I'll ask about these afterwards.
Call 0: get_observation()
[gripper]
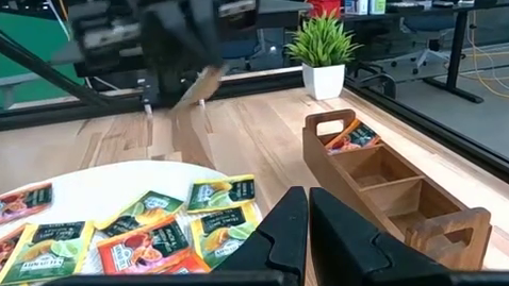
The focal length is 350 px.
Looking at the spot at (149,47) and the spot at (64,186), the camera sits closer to the spot at (149,47).
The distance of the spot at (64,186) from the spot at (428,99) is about 320.4 centimeters.
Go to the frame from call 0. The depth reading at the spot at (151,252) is 32.5 centimeters.
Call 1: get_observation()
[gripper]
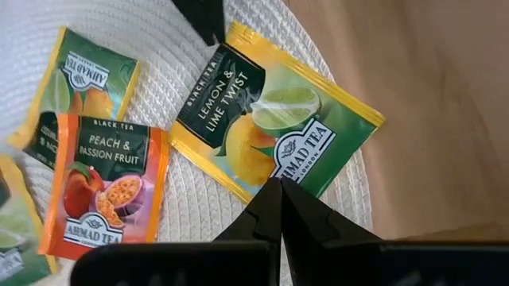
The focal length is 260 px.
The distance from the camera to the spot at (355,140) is 10.3 centimeters.
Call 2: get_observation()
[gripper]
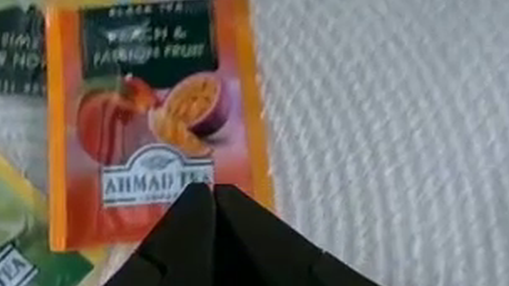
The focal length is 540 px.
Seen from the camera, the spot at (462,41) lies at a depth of 17.9 centimeters.
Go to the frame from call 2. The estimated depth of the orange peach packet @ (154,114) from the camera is 16.1 centimeters.
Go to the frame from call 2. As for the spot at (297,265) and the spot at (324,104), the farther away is the spot at (324,104).
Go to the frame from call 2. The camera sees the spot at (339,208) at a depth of 16.1 centimeters.
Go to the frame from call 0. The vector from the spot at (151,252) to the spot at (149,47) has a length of 19.0 centimeters.
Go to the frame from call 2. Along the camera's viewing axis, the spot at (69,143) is 15.7 centimeters out.
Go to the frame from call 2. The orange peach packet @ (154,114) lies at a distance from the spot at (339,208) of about 6.0 centimeters.
